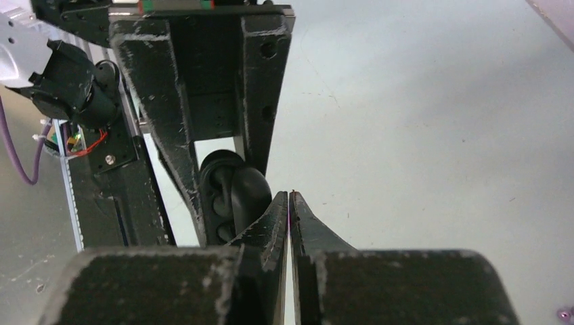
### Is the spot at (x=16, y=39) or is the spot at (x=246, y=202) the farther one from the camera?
the spot at (x=16, y=39)

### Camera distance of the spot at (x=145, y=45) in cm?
11.0 centimeters

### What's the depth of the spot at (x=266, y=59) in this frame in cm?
13.0 centimeters

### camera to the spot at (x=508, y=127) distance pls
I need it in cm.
44.5 centimeters

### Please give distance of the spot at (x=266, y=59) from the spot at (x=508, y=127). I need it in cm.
47.0 centimeters

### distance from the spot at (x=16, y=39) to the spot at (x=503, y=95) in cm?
65.7 centimeters

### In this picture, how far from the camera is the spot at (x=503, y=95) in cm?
46.1 centimeters

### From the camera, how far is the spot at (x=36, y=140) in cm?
47.7 centimeters

